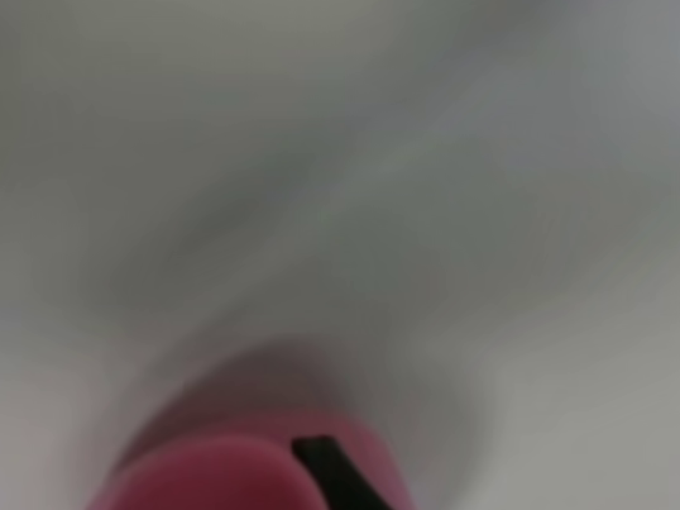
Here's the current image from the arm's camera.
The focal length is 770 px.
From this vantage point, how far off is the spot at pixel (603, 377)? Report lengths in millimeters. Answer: Approximately 172 millimeters.
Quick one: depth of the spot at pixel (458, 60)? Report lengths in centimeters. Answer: The depth is 12.2 centimeters.
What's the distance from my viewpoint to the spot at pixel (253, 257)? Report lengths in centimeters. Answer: Estimated at 12.9 centimeters.
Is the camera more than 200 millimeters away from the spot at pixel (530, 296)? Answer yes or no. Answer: No
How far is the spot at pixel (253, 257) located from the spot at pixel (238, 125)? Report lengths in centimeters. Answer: That's roughly 2.4 centimeters.
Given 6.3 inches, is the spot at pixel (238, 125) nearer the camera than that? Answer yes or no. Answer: Yes
